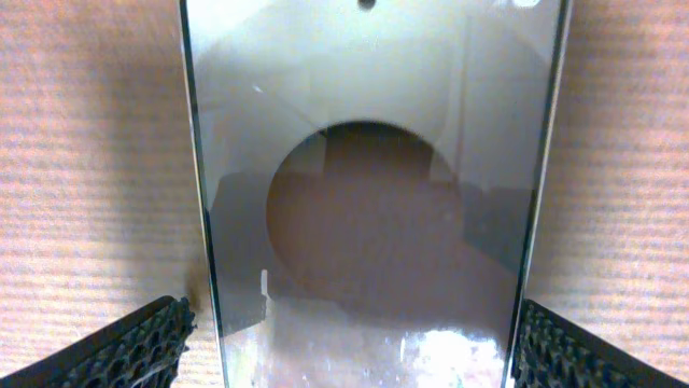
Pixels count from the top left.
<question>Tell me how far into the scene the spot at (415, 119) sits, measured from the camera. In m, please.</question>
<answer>Maybe 0.08 metres.</answer>
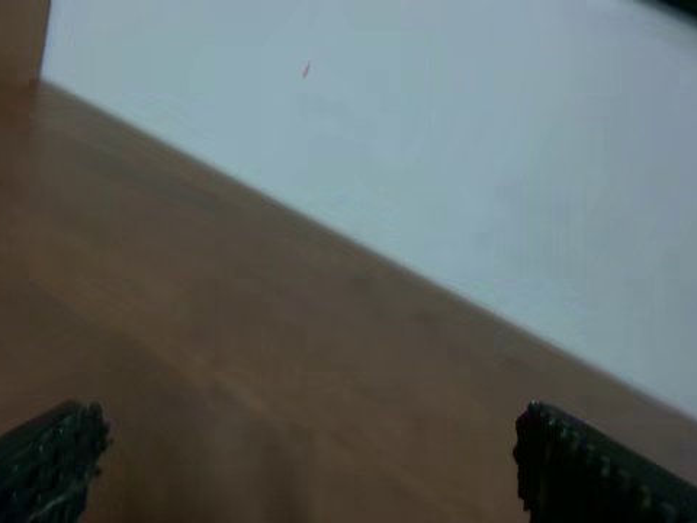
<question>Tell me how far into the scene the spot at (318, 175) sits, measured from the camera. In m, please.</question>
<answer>Maybe 0.61 metres.</answer>
